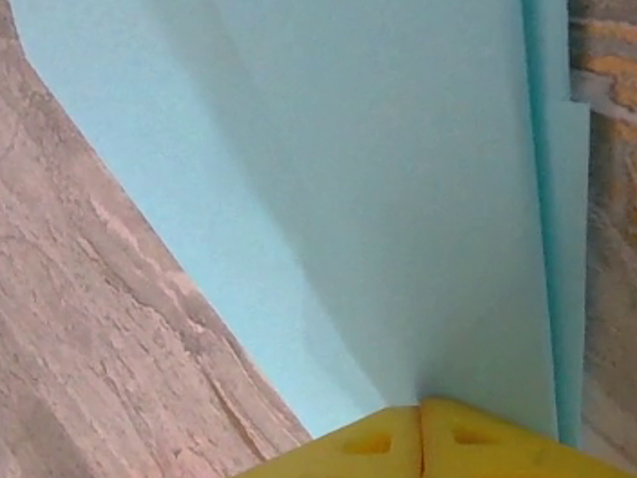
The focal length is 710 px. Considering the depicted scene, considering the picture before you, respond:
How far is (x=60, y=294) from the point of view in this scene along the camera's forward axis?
15.4cm

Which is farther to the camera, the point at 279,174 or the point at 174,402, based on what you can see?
the point at 174,402

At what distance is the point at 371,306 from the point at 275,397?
3.3 cm

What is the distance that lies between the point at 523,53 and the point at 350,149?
1.02 inches

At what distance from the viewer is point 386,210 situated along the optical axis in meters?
0.084

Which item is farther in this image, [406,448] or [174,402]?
[174,402]

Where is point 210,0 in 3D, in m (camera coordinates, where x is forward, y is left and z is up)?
(0.092, 0.014, 0.031)

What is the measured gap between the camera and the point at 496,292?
7.7 centimetres

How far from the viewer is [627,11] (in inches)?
2.32

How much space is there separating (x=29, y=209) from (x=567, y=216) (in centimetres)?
11.5

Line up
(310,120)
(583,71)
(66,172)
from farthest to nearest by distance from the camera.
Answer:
(66,172) → (310,120) → (583,71)

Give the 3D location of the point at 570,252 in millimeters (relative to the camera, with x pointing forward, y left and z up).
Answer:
(71, -26, -1)

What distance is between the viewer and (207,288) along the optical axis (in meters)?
0.118

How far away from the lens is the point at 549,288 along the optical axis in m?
0.074

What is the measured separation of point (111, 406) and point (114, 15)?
8.6 cm

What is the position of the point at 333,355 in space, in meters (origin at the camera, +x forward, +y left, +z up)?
(0.101, -0.002, -0.016)

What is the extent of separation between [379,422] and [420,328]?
12mm

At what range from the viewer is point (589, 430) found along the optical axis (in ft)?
0.259

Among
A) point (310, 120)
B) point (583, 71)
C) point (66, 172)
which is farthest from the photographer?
point (66, 172)

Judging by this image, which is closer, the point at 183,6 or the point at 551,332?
the point at 551,332

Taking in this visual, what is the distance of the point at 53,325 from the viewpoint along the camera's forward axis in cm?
16.2

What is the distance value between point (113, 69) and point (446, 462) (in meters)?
0.076

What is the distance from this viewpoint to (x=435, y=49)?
2.80 inches
